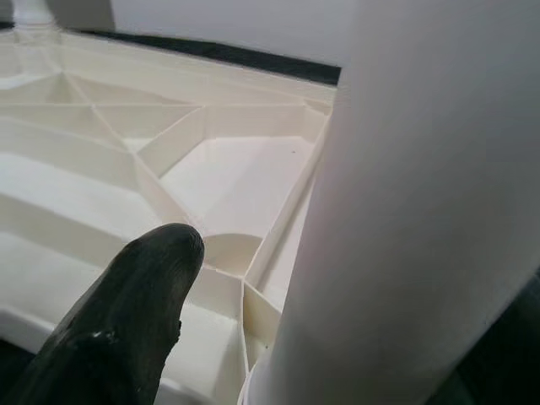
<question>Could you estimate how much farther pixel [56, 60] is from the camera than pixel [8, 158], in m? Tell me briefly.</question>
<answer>Estimated 0.154 m.</answer>
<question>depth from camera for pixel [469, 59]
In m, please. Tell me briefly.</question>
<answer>It's about 0.045 m away.</answer>
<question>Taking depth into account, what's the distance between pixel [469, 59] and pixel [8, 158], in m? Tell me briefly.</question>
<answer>Just about 0.261 m.</answer>
